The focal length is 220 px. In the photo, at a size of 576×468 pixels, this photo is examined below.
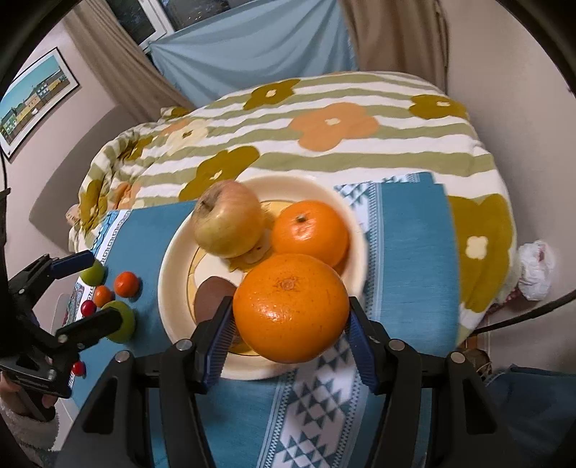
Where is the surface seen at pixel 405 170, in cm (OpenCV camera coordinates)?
(27.0, -17.6, 43.8)

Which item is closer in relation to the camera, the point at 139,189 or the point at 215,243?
the point at 215,243

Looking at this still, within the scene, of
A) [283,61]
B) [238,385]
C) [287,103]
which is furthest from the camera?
[283,61]

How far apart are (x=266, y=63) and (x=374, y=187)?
137.6 cm

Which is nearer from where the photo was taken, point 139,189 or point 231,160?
point 231,160

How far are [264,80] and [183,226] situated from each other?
1397mm

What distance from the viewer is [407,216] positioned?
0.185 meters

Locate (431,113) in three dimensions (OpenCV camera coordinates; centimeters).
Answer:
(45.5, -42.2, 49.9)

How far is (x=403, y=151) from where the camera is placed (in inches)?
18.48

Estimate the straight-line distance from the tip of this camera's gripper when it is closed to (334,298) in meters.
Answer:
0.044

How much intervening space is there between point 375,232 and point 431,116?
61.4 centimetres

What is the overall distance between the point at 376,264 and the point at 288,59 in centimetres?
141.9

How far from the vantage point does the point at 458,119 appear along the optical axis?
17.03 inches

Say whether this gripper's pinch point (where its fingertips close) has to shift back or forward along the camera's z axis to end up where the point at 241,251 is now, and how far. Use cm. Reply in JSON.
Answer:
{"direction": "forward", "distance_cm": 6.3}

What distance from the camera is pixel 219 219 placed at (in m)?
0.170

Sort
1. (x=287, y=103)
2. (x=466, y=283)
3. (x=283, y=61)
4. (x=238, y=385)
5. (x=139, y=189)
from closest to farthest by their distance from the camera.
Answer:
(x=238, y=385), (x=466, y=283), (x=287, y=103), (x=139, y=189), (x=283, y=61)

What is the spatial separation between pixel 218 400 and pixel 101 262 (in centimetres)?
37.2

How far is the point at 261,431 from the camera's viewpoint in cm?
13.3

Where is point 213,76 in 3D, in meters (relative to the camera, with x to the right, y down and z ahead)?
(-0.515, -1.164, 1.113)

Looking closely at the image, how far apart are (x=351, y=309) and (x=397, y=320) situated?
0.255ft

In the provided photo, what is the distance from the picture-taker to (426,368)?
0.060 metres

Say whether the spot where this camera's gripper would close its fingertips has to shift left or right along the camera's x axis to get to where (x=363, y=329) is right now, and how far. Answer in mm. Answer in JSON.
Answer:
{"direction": "right", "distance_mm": 30}

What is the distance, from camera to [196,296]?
0.577 ft

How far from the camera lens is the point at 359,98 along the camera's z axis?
64.3 cm

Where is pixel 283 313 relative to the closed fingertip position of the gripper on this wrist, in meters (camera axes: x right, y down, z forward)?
(-0.003, -0.009, -0.043)

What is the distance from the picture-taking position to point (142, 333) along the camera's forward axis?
214 millimetres
